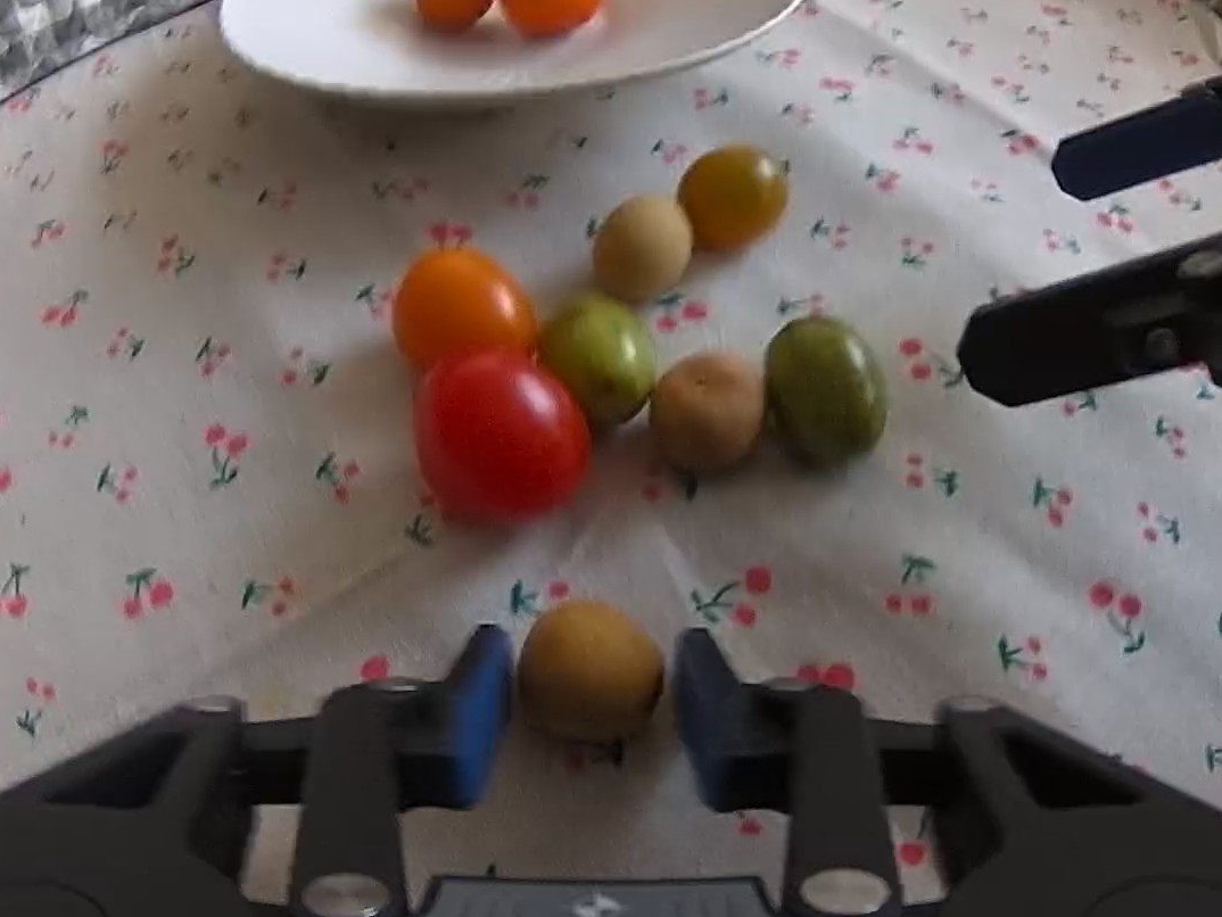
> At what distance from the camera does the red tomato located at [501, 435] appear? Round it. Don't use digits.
Seven inches.
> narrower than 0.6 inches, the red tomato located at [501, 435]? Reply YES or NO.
NO.
